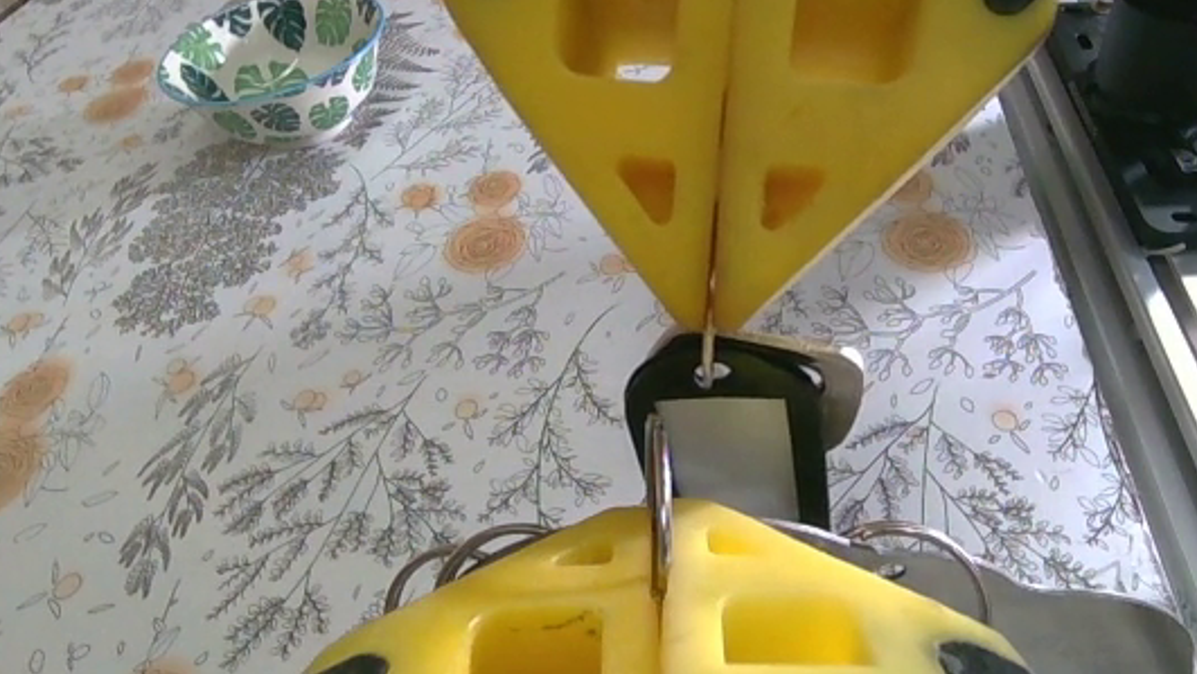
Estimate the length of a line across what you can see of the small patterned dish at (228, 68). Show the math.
True size ≈ 11.9 cm
Opposite edges: (158, 66), (375, 66)
Apparent size = 375 − 158 = 217 px
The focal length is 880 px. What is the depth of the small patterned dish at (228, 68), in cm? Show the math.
Depth = focal length × true size / apparent size = 880 × 11.9 / 217 = 48.3 cm
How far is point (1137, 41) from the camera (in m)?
0.40
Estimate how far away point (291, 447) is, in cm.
34.0
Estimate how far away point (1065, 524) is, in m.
0.28
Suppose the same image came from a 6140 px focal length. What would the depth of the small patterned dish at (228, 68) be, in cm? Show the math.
Depth = focal length × true size / apparent size = 6140 × 11.9 / 217 = 336.7 cm
